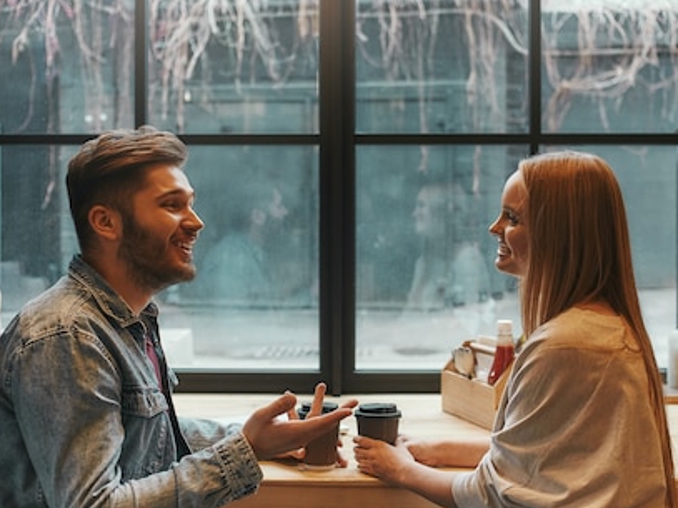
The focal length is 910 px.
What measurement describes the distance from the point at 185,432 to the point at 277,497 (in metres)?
0.23

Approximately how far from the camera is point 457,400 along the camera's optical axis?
93.6 inches

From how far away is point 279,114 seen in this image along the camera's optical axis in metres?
2.76

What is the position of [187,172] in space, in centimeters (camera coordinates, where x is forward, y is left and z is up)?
(276, 46, 25)

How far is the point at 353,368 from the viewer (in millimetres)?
2754

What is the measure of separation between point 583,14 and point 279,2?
0.92 m

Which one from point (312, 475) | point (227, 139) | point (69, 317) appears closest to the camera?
point (69, 317)

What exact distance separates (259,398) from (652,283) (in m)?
1.27

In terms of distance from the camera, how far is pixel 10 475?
135 cm

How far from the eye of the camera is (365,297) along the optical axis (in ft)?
9.13

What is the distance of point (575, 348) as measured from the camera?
4.56 feet

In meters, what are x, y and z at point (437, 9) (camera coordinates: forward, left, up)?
(2.78, -0.30, 0.74)

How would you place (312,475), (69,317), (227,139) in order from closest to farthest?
(69,317) < (312,475) < (227,139)

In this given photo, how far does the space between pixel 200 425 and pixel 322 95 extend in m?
1.25

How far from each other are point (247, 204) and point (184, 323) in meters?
0.42

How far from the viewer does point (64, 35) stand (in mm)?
2793

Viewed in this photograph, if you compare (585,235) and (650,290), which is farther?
(650,290)

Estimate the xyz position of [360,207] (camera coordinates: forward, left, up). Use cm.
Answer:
(277, -7, 14)

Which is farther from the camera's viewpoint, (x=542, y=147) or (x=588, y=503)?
(x=542, y=147)

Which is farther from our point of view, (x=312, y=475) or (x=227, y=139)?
(x=227, y=139)

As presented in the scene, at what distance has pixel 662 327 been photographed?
2848 millimetres

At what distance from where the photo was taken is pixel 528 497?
1.41 metres

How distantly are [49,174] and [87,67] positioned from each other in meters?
0.35
